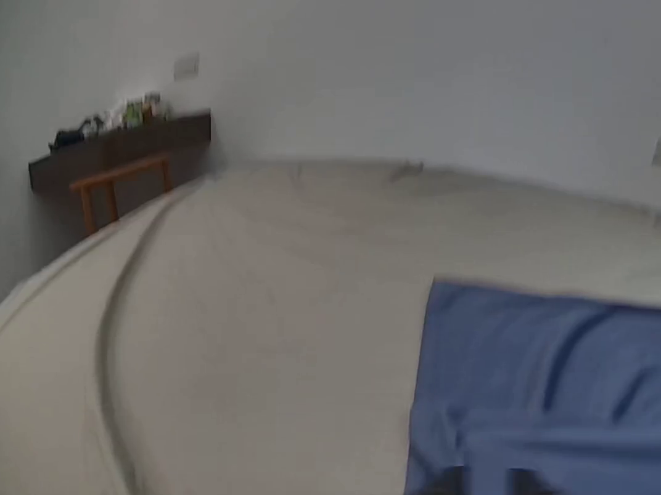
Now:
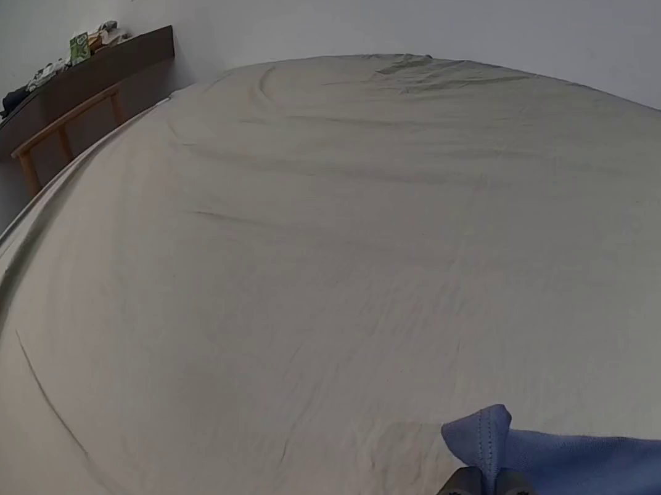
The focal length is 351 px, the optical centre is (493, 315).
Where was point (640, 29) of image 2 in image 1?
[579, 134]
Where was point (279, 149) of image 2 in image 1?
[339, 225]
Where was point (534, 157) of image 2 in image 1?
[496, 236]
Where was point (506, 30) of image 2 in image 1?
[479, 143]
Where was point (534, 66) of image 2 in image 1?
[500, 171]
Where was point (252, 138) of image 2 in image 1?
[315, 216]
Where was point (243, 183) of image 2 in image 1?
[324, 242]
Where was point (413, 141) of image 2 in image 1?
[423, 227]
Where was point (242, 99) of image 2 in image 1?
[289, 187]
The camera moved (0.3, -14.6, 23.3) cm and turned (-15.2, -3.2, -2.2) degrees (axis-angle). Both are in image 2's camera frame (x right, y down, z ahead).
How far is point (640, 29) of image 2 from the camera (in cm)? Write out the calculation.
Same point in image 1: (579, 134)
Lens distortion: too large to triangulate
Depth by eye ≈ 71.7 cm
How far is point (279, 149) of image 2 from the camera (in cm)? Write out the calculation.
Same point in image 1: (339, 225)
Lens distortion: too large to triangulate
Depth by eye ≈ 34.6 cm
